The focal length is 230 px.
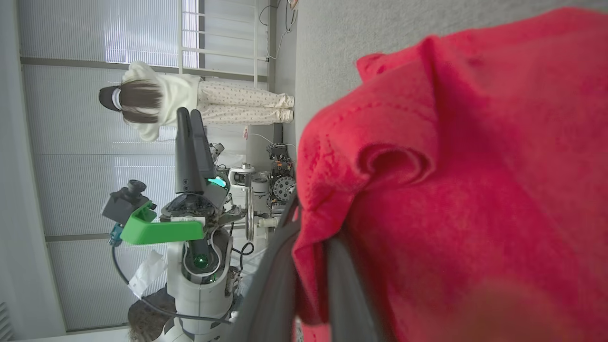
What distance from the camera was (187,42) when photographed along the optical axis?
2620mm

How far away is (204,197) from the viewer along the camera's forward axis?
0.25m

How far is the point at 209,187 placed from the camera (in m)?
0.25

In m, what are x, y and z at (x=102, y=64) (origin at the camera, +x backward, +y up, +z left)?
(-2.401, 1.121, 2.139)

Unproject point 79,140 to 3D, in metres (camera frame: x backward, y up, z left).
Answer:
(-2.350, 0.304, 2.330)

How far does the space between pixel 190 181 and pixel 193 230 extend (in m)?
0.05

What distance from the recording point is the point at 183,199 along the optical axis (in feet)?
0.81

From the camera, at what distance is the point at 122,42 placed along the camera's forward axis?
2.44 m

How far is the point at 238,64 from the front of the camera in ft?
9.26

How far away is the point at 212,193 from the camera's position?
0.846ft

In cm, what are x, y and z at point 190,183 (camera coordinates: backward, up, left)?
(-23.3, -1.4, 11.3)

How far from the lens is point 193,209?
0.25m

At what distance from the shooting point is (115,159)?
247.0cm
